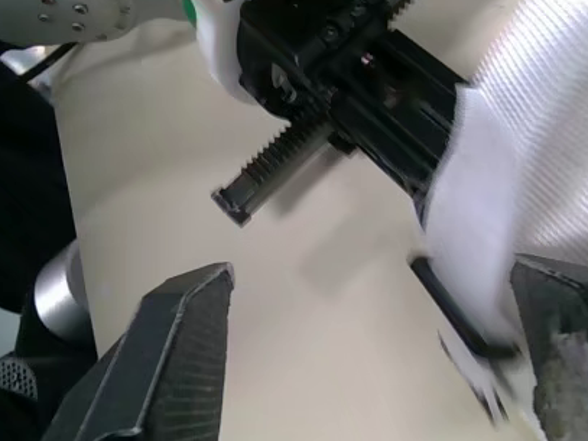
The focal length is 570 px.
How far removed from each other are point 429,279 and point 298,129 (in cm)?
8.2

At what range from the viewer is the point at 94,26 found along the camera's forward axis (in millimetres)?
240

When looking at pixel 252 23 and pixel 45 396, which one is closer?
pixel 252 23

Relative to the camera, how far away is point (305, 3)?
0.509 ft

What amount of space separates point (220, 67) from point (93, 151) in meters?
0.15

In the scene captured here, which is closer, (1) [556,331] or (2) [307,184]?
(1) [556,331]

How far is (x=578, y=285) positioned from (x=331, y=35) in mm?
101

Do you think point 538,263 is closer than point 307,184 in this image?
Yes

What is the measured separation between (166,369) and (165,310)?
0.01 meters

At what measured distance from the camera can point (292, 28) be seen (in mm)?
154

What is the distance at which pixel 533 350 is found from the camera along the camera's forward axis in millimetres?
87

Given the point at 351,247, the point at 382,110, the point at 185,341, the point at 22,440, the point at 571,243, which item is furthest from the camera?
the point at 22,440

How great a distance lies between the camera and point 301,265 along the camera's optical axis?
0.22 metres

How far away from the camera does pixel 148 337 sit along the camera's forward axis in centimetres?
7.2

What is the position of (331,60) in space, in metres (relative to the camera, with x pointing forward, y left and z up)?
(0.155, -0.011, 0.044)

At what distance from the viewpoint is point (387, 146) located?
15.5 centimetres

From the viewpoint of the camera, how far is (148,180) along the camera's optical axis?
28.4 cm

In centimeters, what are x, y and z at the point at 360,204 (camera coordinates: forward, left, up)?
(22.4, -2.7, 0.6)

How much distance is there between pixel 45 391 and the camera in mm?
335

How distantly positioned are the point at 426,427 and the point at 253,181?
97 millimetres

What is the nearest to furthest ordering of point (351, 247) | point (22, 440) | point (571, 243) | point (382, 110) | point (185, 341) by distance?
point (185, 341) → point (571, 243) → point (382, 110) → point (351, 247) → point (22, 440)

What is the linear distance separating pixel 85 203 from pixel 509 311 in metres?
0.25

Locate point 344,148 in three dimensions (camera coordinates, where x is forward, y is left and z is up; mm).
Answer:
(201, -18, 25)
